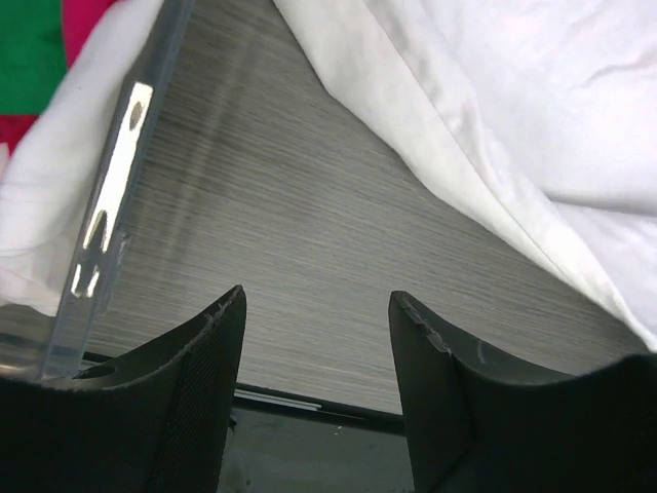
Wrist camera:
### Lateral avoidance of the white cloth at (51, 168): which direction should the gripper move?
Right.

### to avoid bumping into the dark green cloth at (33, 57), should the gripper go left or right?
Right.

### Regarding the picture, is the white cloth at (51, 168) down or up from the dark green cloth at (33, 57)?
Down.

